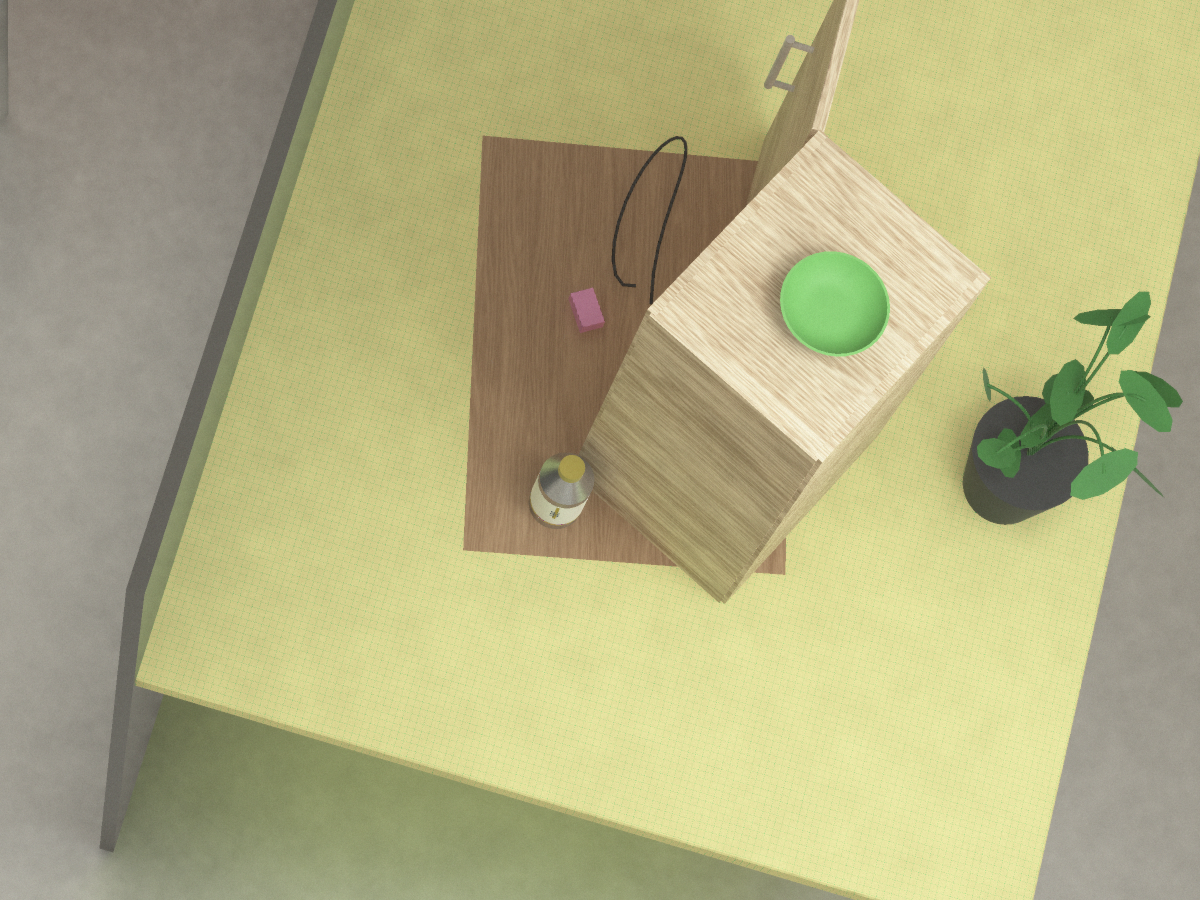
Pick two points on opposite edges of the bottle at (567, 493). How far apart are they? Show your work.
Real size ≈ 6.3 cm
Endpoints: (537, 478), (585, 502)
Size in the image = sqrt((585 - 537)^2 + (502 - 478)^2) = 54 px
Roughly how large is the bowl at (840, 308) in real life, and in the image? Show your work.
Real size ≈ 11.6 cm
Endpoints: (796, 264), (874, 342)
Size in the image = sqrt((874 - 796)^2 + (342 - 264)^2) = 110 px
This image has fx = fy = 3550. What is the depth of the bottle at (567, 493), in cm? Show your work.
Depth = focal length * real size / size in the image = 3550 * 6.3 / 54 = 414.2 cm
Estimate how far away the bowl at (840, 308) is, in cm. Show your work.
Depth = focal length * real size / size in the image = 3550 * 11.6 / 110 = 374.4 cm
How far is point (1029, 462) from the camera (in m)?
4.20
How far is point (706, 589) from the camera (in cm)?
421.4
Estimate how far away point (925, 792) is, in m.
4.18
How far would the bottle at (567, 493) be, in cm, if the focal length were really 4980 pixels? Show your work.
Depth = focal length * real size / size in the image = 4980 * 6.3 / 54 = 581.0 cm
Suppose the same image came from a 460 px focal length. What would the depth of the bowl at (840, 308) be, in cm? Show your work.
Depth = focal length * real size / size in the image = 460 * 11.6 / 110 = 48.5 cm
